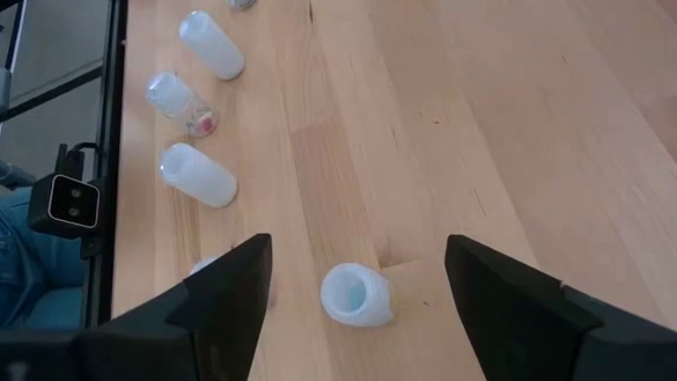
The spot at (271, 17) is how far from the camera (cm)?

About 37.8 centimeters.

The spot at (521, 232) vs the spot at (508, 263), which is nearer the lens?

The closer one is the spot at (508, 263).

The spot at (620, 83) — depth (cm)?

I'd estimate 25.2 centimeters.

